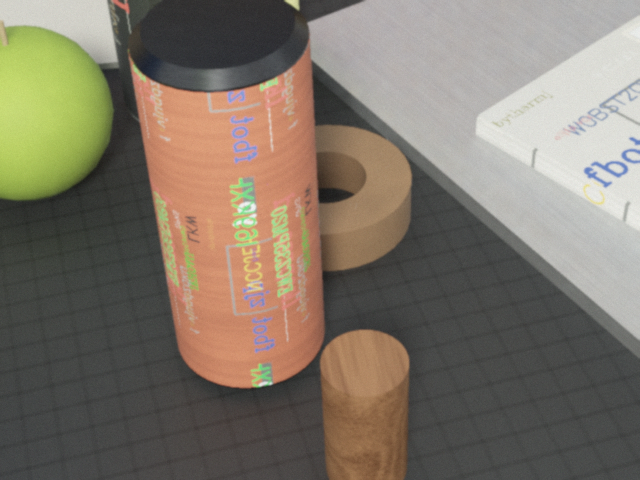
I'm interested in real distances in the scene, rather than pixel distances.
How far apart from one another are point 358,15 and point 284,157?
0.242 meters

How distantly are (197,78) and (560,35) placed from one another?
0.910 feet

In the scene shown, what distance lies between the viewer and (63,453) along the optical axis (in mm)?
410

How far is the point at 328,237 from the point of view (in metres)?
0.458

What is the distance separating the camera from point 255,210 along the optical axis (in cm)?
36.9

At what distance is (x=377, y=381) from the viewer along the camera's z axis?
14.26 inches

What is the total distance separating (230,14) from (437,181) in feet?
0.560

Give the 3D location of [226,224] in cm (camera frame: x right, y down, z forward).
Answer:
(-2.8, -0.5, 37.1)

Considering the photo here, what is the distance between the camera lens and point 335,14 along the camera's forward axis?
58.9cm

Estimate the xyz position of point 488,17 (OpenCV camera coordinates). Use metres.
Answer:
(0.080, -0.106, 0.582)

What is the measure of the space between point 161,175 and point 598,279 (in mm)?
174

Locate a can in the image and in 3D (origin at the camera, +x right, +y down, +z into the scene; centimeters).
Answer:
(234, 183), at (-2.5, -1.7, 36.0)

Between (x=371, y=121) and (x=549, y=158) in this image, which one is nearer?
(x=549, y=158)

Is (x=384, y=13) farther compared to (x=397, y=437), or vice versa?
(x=384, y=13)

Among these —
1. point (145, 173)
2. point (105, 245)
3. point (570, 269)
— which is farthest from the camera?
point (145, 173)

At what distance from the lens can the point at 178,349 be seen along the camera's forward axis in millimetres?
443

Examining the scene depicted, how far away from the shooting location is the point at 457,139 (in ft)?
1.687

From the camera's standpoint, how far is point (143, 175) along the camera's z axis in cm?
51.7
